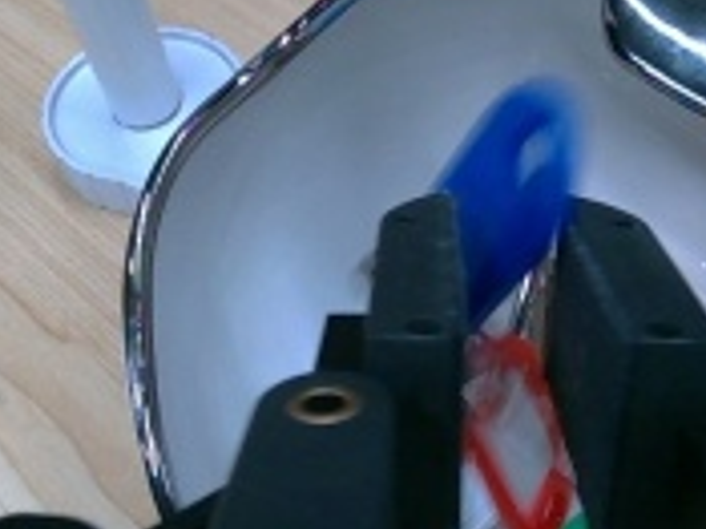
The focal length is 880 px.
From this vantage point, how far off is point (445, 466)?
8cm
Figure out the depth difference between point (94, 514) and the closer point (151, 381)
7cm
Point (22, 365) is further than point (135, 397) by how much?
9cm
